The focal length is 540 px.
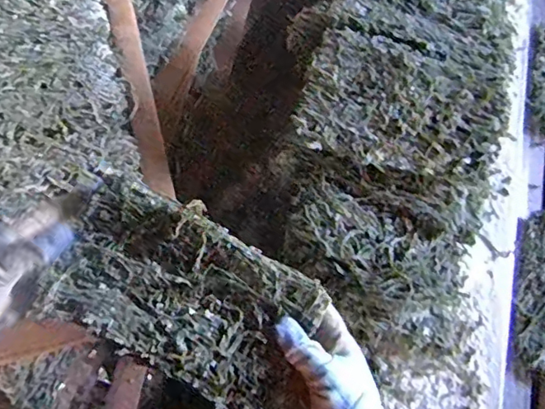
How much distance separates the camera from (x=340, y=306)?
0.590 m

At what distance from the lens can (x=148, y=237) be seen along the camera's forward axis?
44.5 centimetres

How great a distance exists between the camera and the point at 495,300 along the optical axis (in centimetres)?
64.5

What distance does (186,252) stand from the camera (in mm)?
444

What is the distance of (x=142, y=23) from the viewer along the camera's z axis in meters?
0.683

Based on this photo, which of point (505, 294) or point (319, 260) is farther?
point (505, 294)

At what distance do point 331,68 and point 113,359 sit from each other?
1.357 feet

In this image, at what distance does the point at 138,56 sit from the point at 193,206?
0.284 meters

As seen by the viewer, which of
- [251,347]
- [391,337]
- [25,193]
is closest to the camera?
[251,347]

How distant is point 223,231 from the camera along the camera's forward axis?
0.450 metres

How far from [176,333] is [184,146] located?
0.350 meters

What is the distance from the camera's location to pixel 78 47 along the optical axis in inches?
24.07

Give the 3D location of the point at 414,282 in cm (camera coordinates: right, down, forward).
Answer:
(14.7, 8.0, 56.5)

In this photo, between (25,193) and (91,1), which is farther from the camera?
(91,1)

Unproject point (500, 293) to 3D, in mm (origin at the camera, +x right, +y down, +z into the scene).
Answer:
(271, 104, 650)

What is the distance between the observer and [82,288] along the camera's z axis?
0.433 m

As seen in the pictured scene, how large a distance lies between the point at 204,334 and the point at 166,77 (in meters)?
0.372

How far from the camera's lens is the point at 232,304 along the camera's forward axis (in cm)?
44.1

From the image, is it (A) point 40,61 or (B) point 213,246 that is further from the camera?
(A) point 40,61

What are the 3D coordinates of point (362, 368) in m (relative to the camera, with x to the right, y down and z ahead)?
(0.071, 0.130, 0.436)

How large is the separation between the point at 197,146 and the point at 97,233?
302mm

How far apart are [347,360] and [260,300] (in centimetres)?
8.3

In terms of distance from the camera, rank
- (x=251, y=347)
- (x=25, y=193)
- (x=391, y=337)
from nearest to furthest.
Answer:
1. (x=251, y=347)
2. (x=25, y=193)
3. (x=391, y=337)
